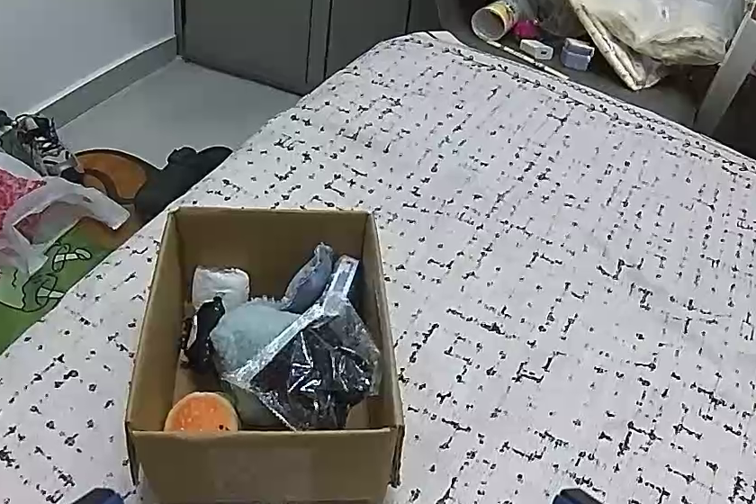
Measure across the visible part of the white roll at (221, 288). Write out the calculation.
True size ≈ 4.5 cm
Edge pixels: (191, 287), (249, 289)
Size in pixels = √((249 − 191)² + (289 − 287)²) = 58 px
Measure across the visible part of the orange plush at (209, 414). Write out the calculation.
True size ≈ 4.6 cm
Edge pixels: (167, 414), (237, 414)
Size in pixels = 237 − 167 = 70 px
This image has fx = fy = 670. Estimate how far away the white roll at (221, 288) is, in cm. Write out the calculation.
Depth = focal length × true size / size in pixels = 670 × 4.5 / 58 = 52.0 cm
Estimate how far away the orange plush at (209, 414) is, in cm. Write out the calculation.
Depth = focal length × true size / size in pixels = 670 × 4.6 / 70 = 44.0 cm
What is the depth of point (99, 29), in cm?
151.2
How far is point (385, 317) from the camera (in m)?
0.419
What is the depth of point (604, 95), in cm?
85.3
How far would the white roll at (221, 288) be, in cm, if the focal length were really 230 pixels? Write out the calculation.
Depth = focal length × true size / size in pixels = 230 × 4.5 / 58 = 17.8 cm
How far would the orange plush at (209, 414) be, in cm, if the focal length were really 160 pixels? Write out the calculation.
Depth = focal length × true size / size in pixels = 160 × 4.6 / 70 = 10.5 cm
